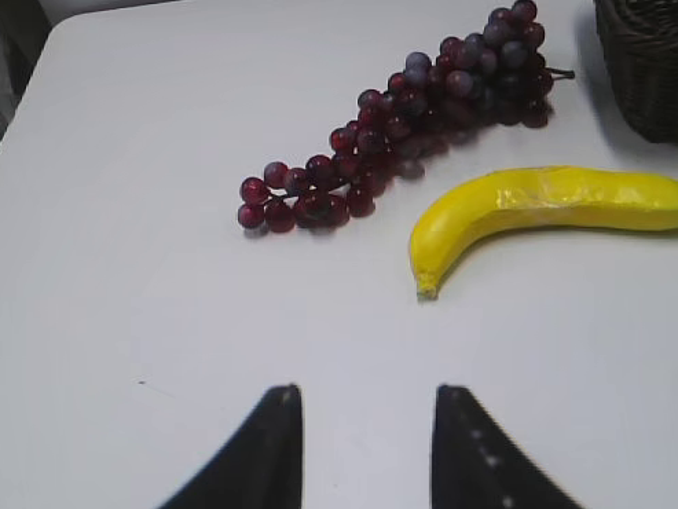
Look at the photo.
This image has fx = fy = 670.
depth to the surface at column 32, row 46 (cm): 74.0
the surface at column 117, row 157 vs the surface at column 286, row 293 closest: surface at column 286, row 293
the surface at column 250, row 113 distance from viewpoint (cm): 50.9
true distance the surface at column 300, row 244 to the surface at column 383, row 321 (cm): 8.0
